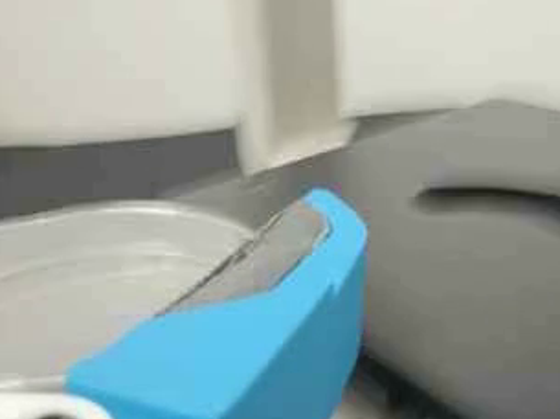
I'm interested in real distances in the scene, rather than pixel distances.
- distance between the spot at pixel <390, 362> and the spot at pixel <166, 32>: 692 mm
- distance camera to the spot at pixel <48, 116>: 851 mm
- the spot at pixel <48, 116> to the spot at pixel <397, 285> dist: 728 mm
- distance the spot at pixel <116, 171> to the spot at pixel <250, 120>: 392 mm
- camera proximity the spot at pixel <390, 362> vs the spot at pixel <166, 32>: The spot at pixel <390, 362>
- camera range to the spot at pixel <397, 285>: 184 mm
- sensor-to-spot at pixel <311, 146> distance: 300 mm
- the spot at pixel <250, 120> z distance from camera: 303 mm
